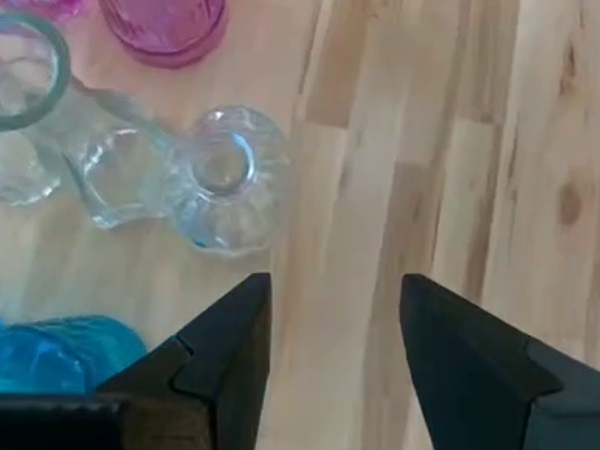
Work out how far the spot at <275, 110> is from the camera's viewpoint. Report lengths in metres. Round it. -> 0.27 metres
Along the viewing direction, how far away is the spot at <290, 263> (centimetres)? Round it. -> 41 centimetres
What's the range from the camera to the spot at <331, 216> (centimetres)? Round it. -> 41 centimetres
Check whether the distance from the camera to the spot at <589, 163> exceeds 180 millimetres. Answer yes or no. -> yes
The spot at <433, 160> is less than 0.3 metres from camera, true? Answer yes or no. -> no
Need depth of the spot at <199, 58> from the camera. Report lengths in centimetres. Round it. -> 27 centimetres
